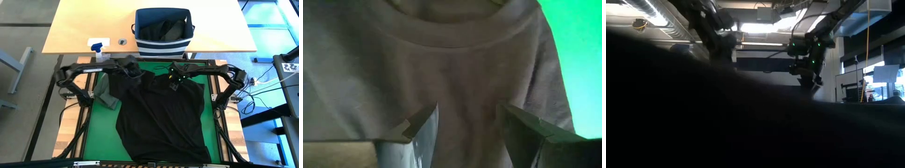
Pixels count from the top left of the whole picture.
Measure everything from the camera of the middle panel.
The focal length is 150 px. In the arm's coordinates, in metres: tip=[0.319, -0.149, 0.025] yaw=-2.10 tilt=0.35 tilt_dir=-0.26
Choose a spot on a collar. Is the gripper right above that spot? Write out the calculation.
Collar: at (457, 33)
Going straight down, the gripper lands at: (466, 105)
Error right in the image ≈ -0.009 m
Error up in the image ≈ 0.062 m
Image right, in the arm's axes = (cos(yaw), sin(yaw)) = (cos(-2.10), sin(-2.10)) = (-0.505, -0.863)
Image up, in the arm's axes = (-sin(yaw), cos(yaw)) = (0.863, -0.505)
Move = error right × image right + error up × image up = -0.009 × (-0.505, -0.863) + 0.062 × (0.863, -0.505) = (0.058, -0.024) m
New position = tip + move = (0.319, -0.149) + (0.058, -0.024) = (0.377, -0.173) m
Distance to move = √(0.058² + (-0.024)²) = 0.063 m
Lined up (within 0.02 m)? 0.063 ≥ 0.02, so no
